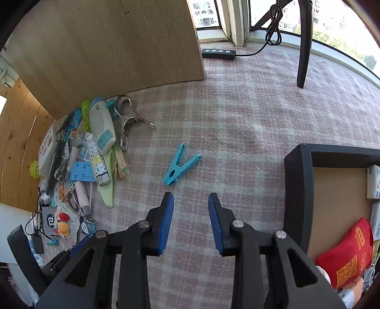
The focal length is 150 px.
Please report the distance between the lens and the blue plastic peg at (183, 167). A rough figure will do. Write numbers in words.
Seventeen centimetres
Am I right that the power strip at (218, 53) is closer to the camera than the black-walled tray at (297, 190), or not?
No
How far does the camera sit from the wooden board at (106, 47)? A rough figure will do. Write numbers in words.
Sixteen centimetres
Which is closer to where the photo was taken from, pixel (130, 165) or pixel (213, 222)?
Pixel (213, 222)
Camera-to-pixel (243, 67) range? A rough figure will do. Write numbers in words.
Twenty-one centimetres
